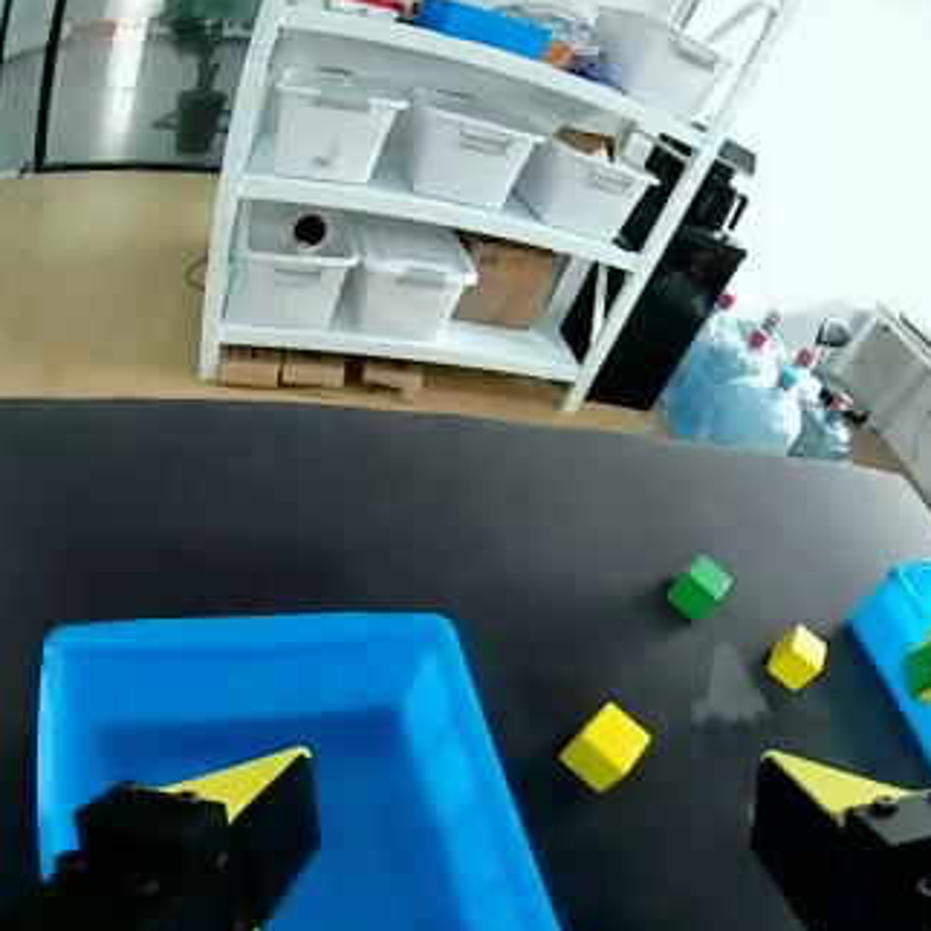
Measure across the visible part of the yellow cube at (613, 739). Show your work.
Physical size ≈ 3.9 cm
Edges: (581, 776), (632, 720)
Size in pixels = √((632 − 581)² + (776 − 720)²) = 76 px
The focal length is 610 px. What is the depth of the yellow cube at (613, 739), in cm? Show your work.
Distance from the camera = focal length × physical size ÷ size in pixels = 610 × 3.9 ÷ 76 = 31.3 cm
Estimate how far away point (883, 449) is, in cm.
291.2
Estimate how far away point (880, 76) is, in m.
1.73
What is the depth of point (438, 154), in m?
1.16
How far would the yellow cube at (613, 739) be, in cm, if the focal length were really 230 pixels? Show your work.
Distance from the camera = focal length × physical size ÷ size in pixels = 230 × 3.9 ÷ 76 = 11.8 cm
